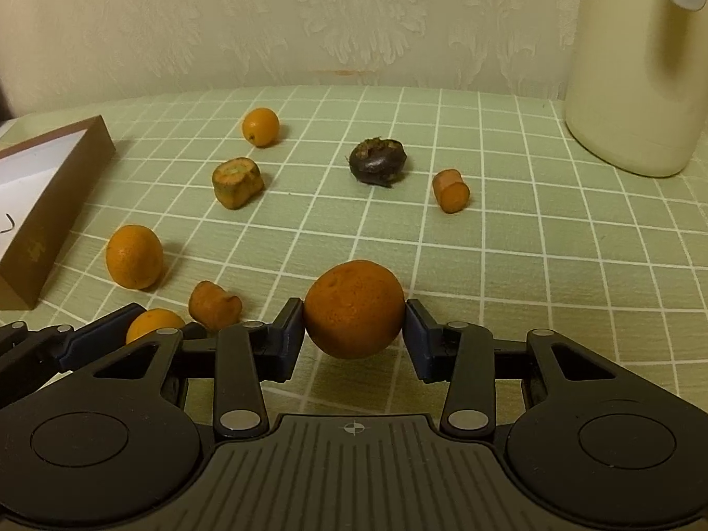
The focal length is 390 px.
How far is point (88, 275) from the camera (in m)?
0.231
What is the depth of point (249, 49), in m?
0.415
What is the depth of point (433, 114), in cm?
33.7
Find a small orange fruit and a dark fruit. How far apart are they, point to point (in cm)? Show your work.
Small orange fruit: at (260, 126), depth ~ 31.0 cm
Dark fruit: at (376, 161), depth ~ 26.1 cm
Difference across the image ~ 9.9 cm
Depth difference = 31.0 - 26.1 = 4.9 cm
Total distance = sqrt(difference across the image**2 + depth difference**2) = sqrt(9.9**2 + 4.9**2) = 11.0 cm
